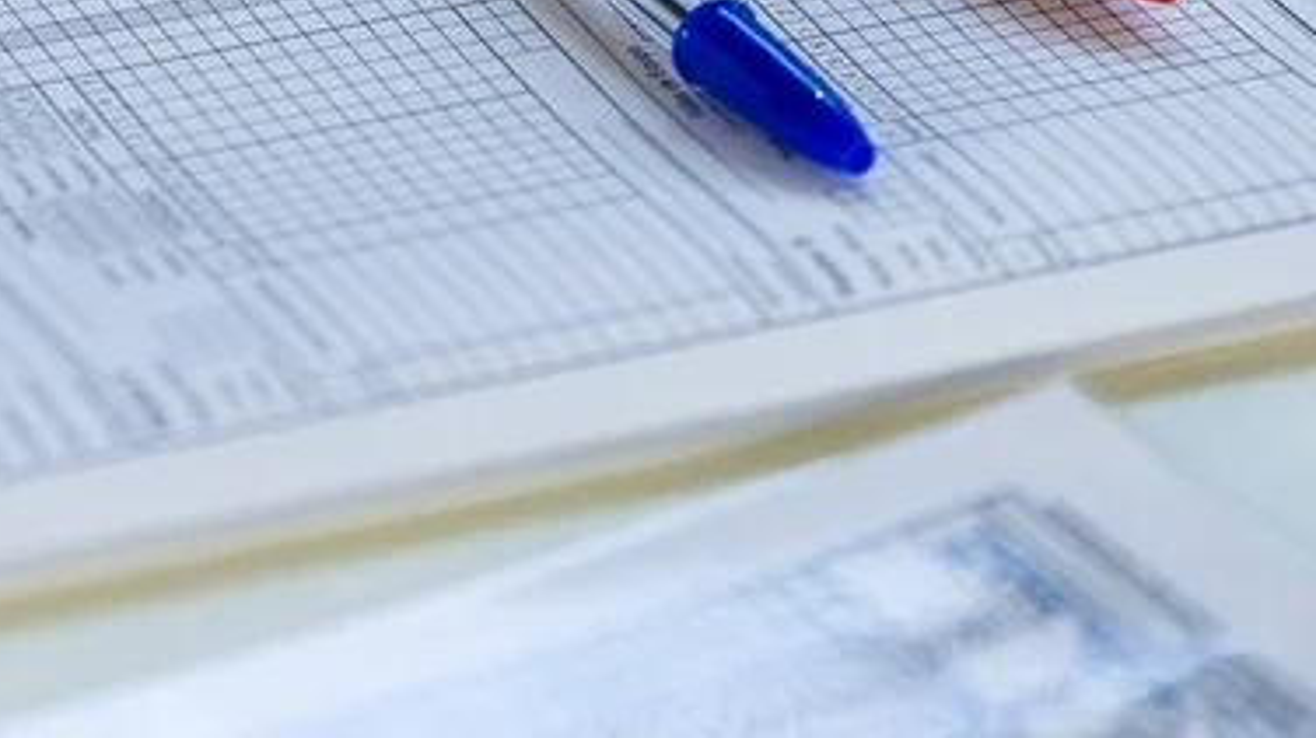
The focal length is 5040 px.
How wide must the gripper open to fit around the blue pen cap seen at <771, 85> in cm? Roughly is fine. roughly 1 cm
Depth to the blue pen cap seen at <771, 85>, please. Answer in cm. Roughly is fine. roughly 70 cm
